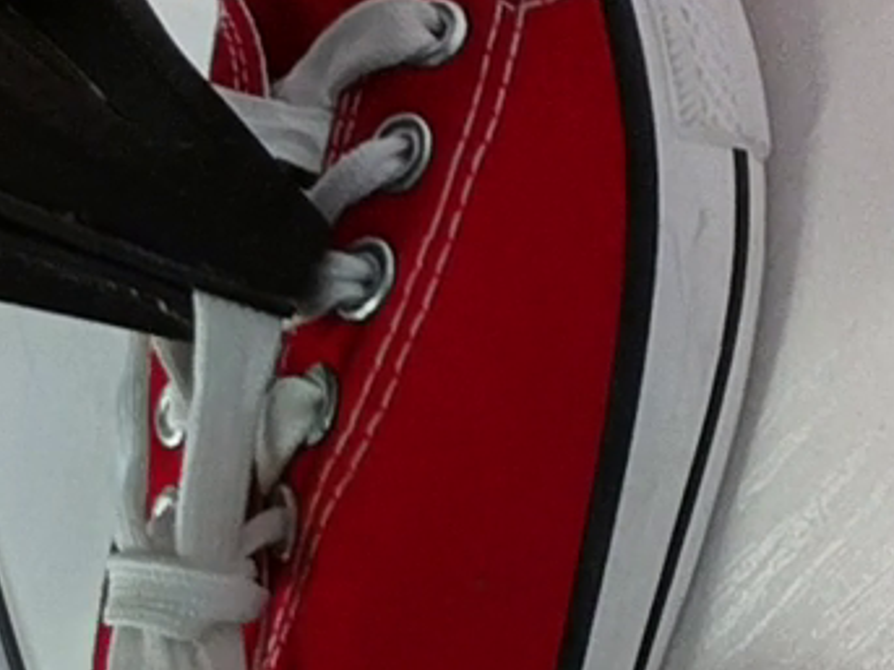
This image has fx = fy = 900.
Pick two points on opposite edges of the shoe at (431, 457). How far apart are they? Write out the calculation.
True size: about 8.1 cm
Edge pixels: (132, 424), (715, 490)
Apparent size = sqrt((715 - 132)^2 + (490 - 424)^2) = 587 px
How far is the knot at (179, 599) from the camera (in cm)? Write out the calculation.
True size: about 1.8 cm
Edge pixels: (108, 583), (255, 617)
Apparent size = sqrt((255 - 108)^2 + (617 - 583)^2) = 151 px
Distance = focal length * true size / apparent size = 900 * 1.8 / 151 = 10.7 cm
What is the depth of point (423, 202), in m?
0.098
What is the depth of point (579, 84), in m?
0.092
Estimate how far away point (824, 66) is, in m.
0.101
